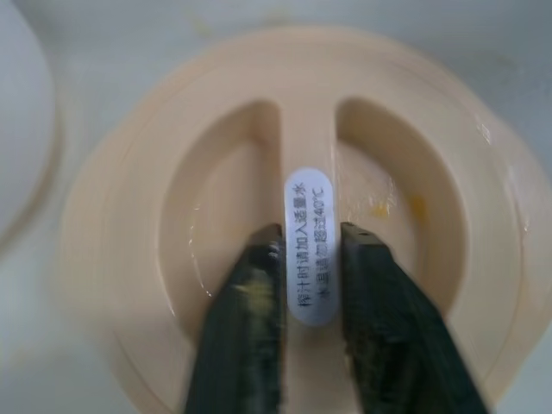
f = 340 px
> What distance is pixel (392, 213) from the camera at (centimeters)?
11.9cm
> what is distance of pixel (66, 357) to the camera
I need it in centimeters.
10.0cm
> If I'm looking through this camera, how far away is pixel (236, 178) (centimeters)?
12.2cm
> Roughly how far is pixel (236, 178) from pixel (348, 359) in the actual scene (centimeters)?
6.9cm
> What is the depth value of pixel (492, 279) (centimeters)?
10.0cm
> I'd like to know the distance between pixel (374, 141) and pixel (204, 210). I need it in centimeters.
6.5cm
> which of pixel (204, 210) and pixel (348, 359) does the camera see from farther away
pixel (204, 210)
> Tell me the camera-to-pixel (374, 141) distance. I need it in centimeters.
12.1cm
